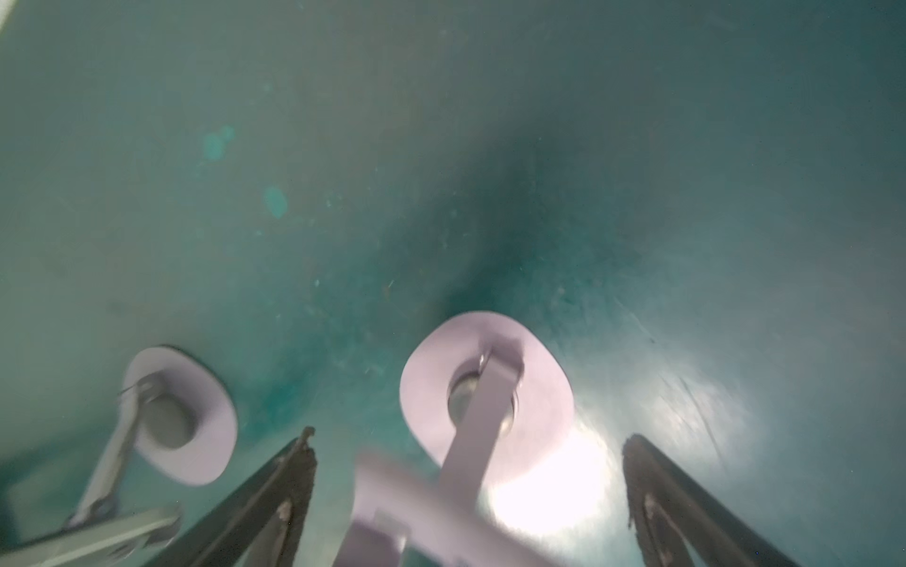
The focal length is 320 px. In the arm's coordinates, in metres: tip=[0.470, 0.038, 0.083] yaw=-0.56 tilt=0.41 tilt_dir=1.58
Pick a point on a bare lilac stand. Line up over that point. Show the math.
Bare lilac stand: pixel (485, 388)
Spot straight below the gripper: (489, 382)
Error right in the picture ~ -0.001 m
Error up in the picture ~ -0.002 m
Picture right, in the arm's axes = (cos(yaw), sin(yaw)) = (cos(-0.56), sin(-0.56)) = (0.847, -0.531)
Picture up, in the arm's axes = (-sin(yaw), cos(yaw)) = (0.531, 0.847)
Move = error right * picture right + error up * picture up = -0.001 * (0.847, -0.531) + (-0.002) * (0.531, 0.847) = (-0.002, -0.001) m
New position = tip + move = (0.470, 0.038) + (-0.002, -0.001) = (0.468, 0.037) m
Distance to move = sqrt((-0.002)**2 + (-0.001)**2) = 0.002 m
Lined up before moving (within 0.02 m)? 0.002 < 0.02, so yes
